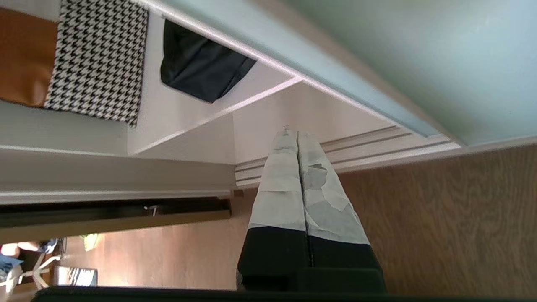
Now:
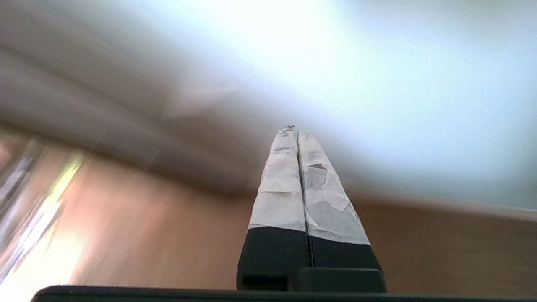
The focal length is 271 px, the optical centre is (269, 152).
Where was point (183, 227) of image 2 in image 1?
[188, 257]
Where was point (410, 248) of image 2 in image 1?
[370, 212]
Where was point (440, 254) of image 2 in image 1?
[395, 210]
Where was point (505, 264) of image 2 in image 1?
[446, 201]
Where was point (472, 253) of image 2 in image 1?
[419, 201]
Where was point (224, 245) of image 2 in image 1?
[225, 261]
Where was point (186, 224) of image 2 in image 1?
[189, 253]
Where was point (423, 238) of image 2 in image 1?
[378, 201]
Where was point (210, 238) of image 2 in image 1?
[212, 260]
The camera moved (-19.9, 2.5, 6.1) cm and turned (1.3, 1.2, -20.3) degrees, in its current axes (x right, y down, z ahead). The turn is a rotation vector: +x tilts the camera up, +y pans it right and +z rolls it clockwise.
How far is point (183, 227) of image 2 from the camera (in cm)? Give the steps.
Same point in image 1: (188, 257)
Lens distortion: small
Without the rotation = (188, 257) rotated by (-1.3, -1.2, 20.3) degrees = (148, 229)
Parallax in x = 148 - 183 = -35 px
Pixels from centre = 148 - 269 = -121 px
Depth = (focal length * move right - pixels from centre * move ahead) / parallax = (271 * (-19.9) - (-121) * 6.1) / (-35) = (-5392.9 - (-738.1)) / (-35) = -4654.8 / (-35) = 133.0 cm
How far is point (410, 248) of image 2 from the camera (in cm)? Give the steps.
Same point in image 1: (370, 212)
Lens distortion: small
Without the rotation = (370, 212) rotated by (-1.3, -1.2, 20.3) degrees = (336, 248)
Parallax in x = 336 - 410 = -74 px
Pixels from centre = 336 - 269 = 67 px
Depth = (focal length * move right - pixels from centre * move ahead) / parallax = (271 * (-19.9) - 67 * 6.1) / (-74) = (-5392.9 - 408.7) / (-74) = -5801.6 / (-74) = 78.4 cm
